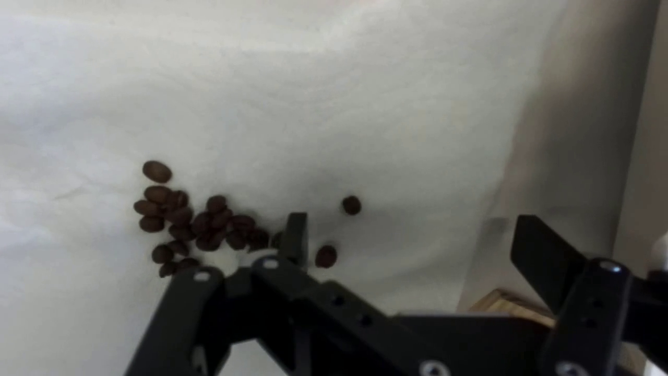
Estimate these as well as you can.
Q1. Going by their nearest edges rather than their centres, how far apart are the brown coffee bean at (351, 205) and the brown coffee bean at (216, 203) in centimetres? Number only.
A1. 5

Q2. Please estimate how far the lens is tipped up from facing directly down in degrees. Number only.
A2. 27

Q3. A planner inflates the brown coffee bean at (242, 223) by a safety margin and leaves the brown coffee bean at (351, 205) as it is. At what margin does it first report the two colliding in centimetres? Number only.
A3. 4

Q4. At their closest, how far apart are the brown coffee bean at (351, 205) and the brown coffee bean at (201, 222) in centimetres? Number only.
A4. 5

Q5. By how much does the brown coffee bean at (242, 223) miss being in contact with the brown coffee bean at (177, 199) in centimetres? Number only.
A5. 2

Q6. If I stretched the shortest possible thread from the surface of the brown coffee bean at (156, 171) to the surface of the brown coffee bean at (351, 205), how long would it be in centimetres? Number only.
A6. 7

